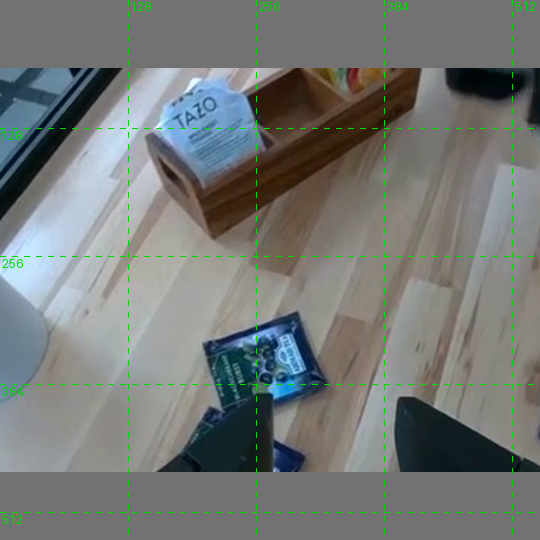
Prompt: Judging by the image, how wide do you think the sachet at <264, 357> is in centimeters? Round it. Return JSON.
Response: {"answer_cm": 7}

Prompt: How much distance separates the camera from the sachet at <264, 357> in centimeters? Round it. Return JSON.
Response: {"answer_cm": 35}

